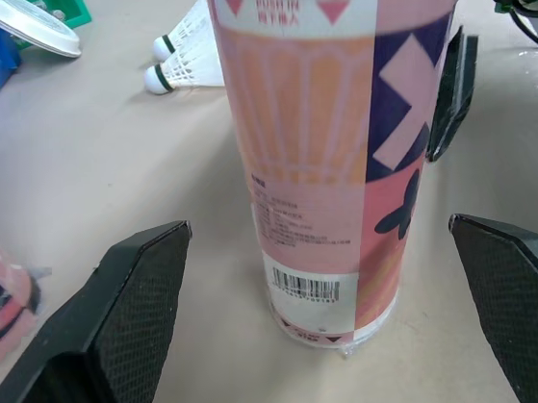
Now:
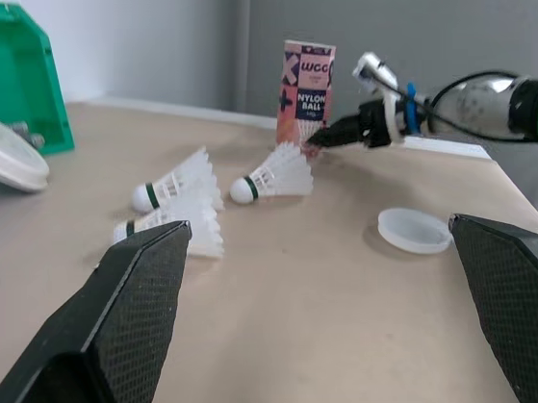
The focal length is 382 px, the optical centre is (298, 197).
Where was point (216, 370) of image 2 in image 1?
[236, 150]
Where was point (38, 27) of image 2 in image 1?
out of view
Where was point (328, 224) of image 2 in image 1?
hidden
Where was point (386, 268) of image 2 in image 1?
hidden
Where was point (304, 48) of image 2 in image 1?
out of view
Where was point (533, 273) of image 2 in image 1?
on the gripper
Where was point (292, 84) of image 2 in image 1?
out of view
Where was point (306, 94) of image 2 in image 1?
out of view
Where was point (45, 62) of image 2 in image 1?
out of view
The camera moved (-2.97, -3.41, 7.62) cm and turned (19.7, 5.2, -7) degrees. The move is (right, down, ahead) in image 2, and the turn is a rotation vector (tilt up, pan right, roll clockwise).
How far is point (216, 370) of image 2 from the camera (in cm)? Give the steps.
In image 1: (236, 150)
Lens distortion: small
With the camera's turn undone = (236, 150) rotated by (-19.7, -5.2, 7) degrees = (197, 273)
Parallax in y = 273 - 370 = -97 px
Pixels from centre = 273 - 197 = 76 px
Depth = (focal length · move down - pixels from centre · move ahead) / parallax = (382 · (-3.41) - 76 · 7.62) / (-97) = (-1302.62 - 579.12) / (-97) = -1881.74 / (-97) = 19.4 cm
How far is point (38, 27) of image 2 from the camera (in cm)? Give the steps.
In image 1: out of view, so can't triangulate
Depth by eye ≈ 44.8 cm
